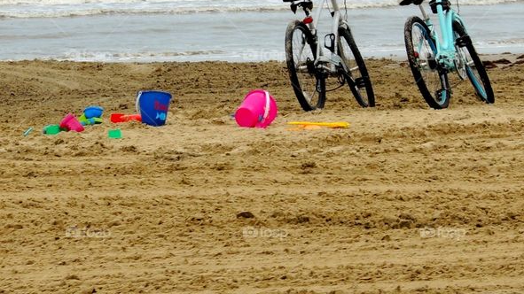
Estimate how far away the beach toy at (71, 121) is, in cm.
1343.0
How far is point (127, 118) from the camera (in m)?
14.180
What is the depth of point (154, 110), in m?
13.750
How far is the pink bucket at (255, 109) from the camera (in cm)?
1346.9
